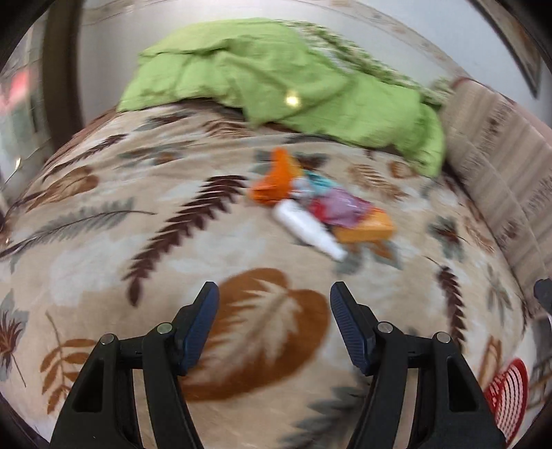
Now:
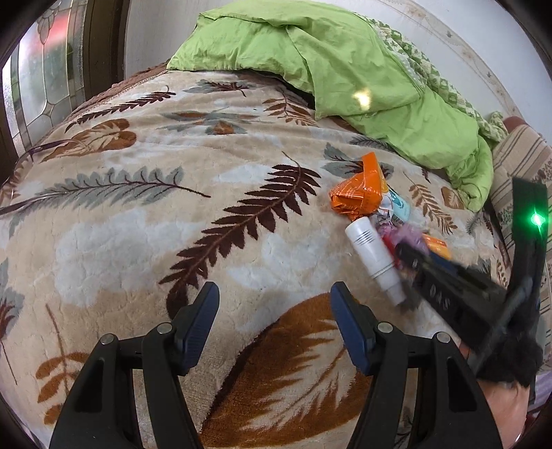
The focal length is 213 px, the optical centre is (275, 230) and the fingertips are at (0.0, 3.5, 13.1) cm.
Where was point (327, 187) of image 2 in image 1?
[254, 186]
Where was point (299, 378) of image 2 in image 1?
[231, 339]
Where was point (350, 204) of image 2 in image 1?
[269, 194]
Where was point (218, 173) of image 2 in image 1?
[161, 194]
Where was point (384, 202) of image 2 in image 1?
[299, 186]
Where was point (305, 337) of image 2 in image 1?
[232, 305]
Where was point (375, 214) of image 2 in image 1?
[296, 198]
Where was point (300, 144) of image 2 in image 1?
[230, 156]
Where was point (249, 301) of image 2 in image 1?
[185, 282]
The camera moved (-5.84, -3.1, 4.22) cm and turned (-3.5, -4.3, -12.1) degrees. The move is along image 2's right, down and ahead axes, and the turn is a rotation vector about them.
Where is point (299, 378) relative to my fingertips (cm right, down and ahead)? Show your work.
In image 1: (231, 339)
Lens distortion: too large to triangulate
Depth by eye ≈ 12.0 cm
Right of the camera ≈ 1.7 cm
Down from the camera ≈ 10.2 cm
Offset = (right, down, depth) - fingertips = (1.7, 10.2, 12.0) - (0.0, 3.5, 13.1) = (1.7, 6.7, -1.1) cm
Would closing now pinch that exact spot? no
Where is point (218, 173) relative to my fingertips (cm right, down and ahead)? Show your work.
In image 1: (161, 194)
Lens distortion: too large to triangulate
Depth by eye ≈ 22.1 cm
Right of the camera ≈ -6.2 cm
Down from the camera ≈ -6.2 cm
Offset = (right, down, depth) - fingertips = (-6.2, -6.2, 22.1) - (0.0, 3.5, 13.1) = (-6.2, -9.7, 9.0) cm
Would closing now pinch that exact spot? no
